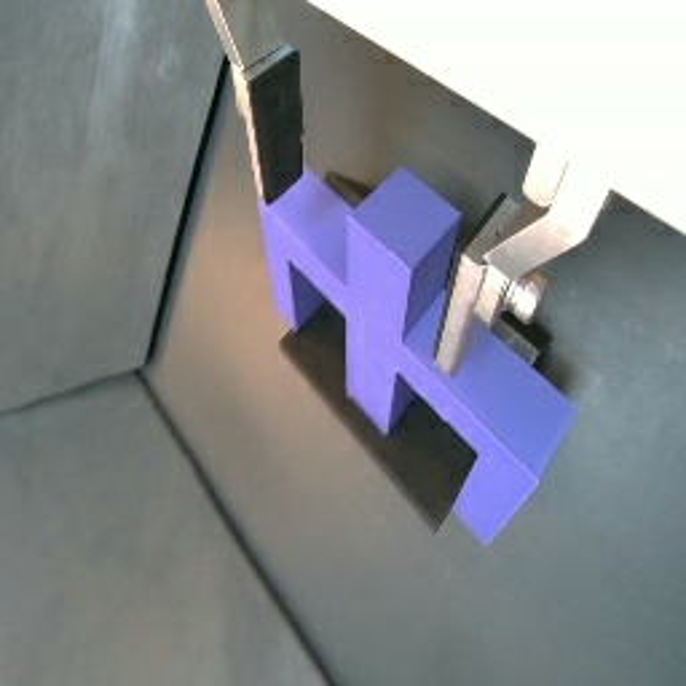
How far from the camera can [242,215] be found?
1.035 ft

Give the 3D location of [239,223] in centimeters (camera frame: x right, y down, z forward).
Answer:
(-7.3, -6.8, 31.8)

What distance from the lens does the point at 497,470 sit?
162mm

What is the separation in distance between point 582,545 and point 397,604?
0.115 metres

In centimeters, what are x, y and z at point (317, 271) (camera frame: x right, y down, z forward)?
(-0.8, -2.5, 19.7)

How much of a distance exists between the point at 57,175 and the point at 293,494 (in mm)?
260

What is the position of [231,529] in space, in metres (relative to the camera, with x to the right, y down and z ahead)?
(-0.086, 0.117, 0.346)

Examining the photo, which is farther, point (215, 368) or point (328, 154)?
point (215, 368)

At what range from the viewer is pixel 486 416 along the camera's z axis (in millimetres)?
156

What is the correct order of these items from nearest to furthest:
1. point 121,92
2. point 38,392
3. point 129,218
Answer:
point 121,92 < point 129,218 < point 38,392

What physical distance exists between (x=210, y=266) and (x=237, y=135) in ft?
0.264

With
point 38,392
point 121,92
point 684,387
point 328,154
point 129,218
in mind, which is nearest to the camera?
point 684,387

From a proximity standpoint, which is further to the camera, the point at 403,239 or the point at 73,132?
the point at 73,132

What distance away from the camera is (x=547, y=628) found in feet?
0.711

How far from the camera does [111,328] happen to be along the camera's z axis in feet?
1.222

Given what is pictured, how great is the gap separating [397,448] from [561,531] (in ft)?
0.286

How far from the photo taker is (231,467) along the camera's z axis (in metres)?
0.344

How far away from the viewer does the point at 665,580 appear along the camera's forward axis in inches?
7.37

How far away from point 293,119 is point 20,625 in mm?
358

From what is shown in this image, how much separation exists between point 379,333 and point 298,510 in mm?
166

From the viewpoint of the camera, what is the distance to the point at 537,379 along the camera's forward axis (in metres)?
0.163

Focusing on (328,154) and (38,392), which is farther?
(38,392)

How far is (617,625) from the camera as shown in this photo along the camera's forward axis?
0.652 ft
